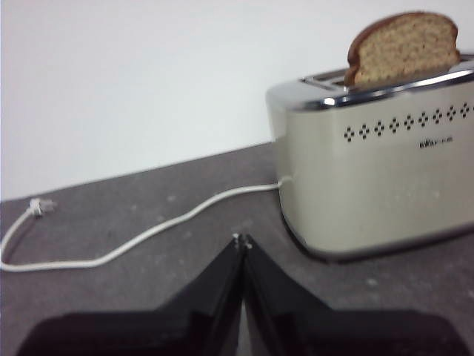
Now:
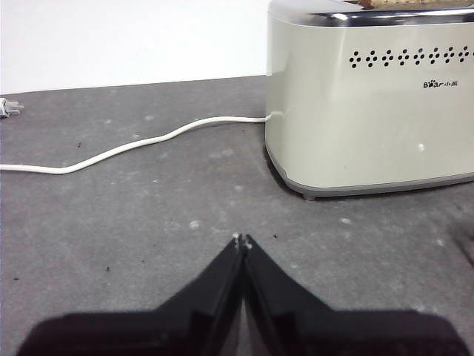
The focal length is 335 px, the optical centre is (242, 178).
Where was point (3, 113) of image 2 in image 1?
[39, 212]
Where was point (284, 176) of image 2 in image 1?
[302, 241]
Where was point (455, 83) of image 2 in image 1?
[449, 139]
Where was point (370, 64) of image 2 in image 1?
[364, 136]
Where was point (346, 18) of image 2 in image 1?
[335, 102]
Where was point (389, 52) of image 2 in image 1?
[379, 123]
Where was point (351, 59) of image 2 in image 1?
[345, 135]
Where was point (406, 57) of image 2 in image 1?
[397, 125]
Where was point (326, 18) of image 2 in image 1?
[317, 106]
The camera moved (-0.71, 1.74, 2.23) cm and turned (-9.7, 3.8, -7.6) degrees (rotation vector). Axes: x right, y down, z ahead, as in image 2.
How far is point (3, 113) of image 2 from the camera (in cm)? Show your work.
In image 1: (39, 212)
Lens distortion: small
With the camera's turn undone = (39, 212) rotated by (9.7, -3.8, 7.6) degrees = (7, 126)
Shift in y = 126 − 113 = 13 px
Pixels from centre = 126 − 178 = -52 px
Depth = (focal length × move down − pixels from centre × move ahead) ÷ shift = (335 × 1.74 − (-52) × 2.23) ÷ 13 = (582.9 − (-115.96)) ÷ 13 = 698.86 ÷ 13 = 53.8 cm
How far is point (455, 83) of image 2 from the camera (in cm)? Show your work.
In image 1: (449, 139)
Lens distortion: small
With the camera's turn undone = (449, 139) rotated by (9.7, -3.8, 7.6) degrees = (432, 109)
Shift in y = 109 − 83 = 26 px
Pixels from centre = 109 − 178 = -69 px
Depth = (focal length × move down − pixels from centre × move ahead) ÷ shift = (335 × 1.74 − (-69) × 2.23) ÷ 26 = (582.9 − (-153.87)) ÷ 26 = 736.77 ÷ 26 = 28.3 cm
